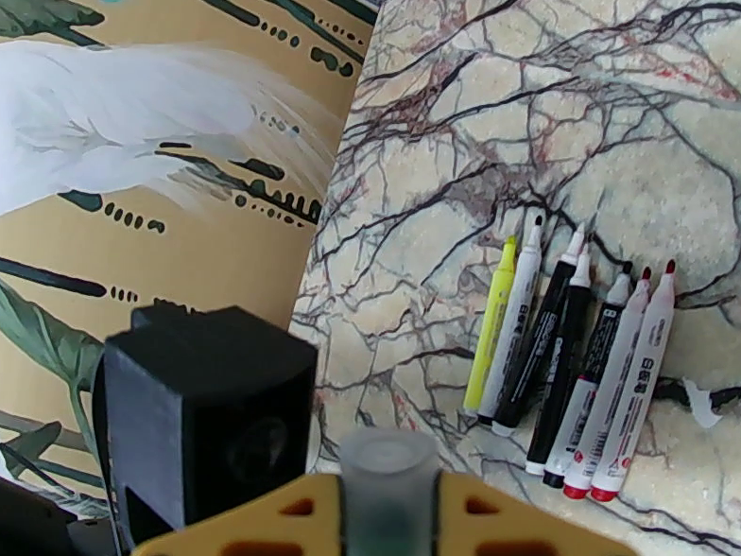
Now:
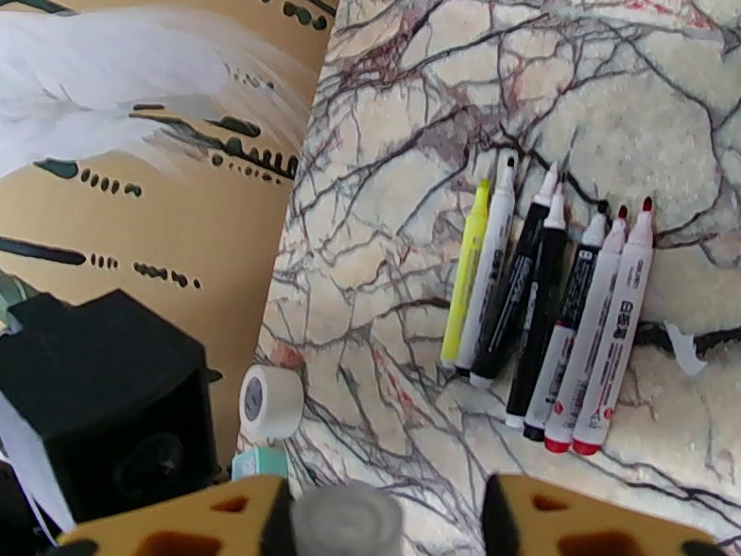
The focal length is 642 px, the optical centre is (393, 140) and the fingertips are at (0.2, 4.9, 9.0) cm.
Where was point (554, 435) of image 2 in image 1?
[573, 482]
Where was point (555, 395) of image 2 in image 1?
[575, 445]
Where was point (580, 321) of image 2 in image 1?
[602, 375]
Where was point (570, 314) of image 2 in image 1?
[593, 369]
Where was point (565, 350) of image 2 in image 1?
[587, 402]
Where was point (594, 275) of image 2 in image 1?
[618, 333]
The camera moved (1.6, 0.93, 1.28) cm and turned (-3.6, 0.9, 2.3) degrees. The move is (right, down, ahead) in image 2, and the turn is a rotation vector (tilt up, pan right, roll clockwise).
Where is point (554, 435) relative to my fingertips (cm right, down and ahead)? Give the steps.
Match in image 1: (573, 482)
Lens distortion: too large to triangulate
Estimated depth ≈ 28.6 cm
Right of the camera ≈ 8.1 cm
Down from the camera ≈ 14.8 cm
Offset = (right, down, depth) - fingertips = (8.1, 14.8, 28.6) - (0.2, 4.9, 9.0) = (7.9, 9.9, 19.6) cm
Between the fingers? no
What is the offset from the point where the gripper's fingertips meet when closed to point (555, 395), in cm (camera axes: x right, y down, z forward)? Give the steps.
Match in image 1: (575, 445)
Lens distortion: too large to triangulate
Estimated depth ≈ 29.5 cm
Right of the camera ≈ 8.2 cm
Down from the camera ≈ 12.9 cm
Offset = (right, down, depth) - fingertips = (8.2, 12.9, 29.5) - (0.2, 4.9, 9.0) = (8.0, 8.0, 20.5) cm
Between the fingers? no
